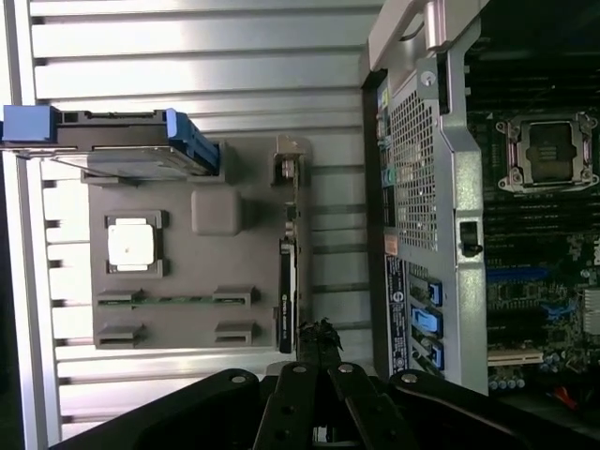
What's the camera's distance to the spot at pixel (x=250, y=160) (centimeters)? The spot at pixel (x=250, y=160) sits 36.5 centimeters from the camera.
What distance separates the spot at pixel (x=301, y=232) from the camera (centimeters)? From where the picture was taken, the spot at pixel (x=301, y=232) is about 36.8 centimeters away.
Looking at this photo, what's the depth of the spot at pixel (x=513, y=371) (centimeters)? The distance from the camera to the spot at pixel (x=513, y=371) is 36.1 centimeters.
